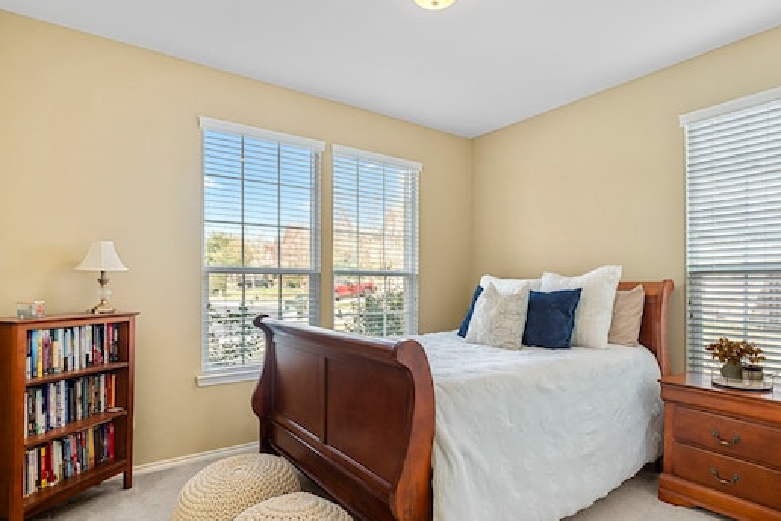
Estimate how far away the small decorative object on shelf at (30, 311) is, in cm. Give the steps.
Opposite edges: (16, 310), (44, 308)
Actual span ~ 14.1 cm
Span in the image = sqrt((44 - 16)**2 + (310 - 308)**2) = 28 px
Focal length ~ 450 px
Distance from the camera = focal length * actual span / span in the image = 450 * 14.1 / 28 = 226.6 cm
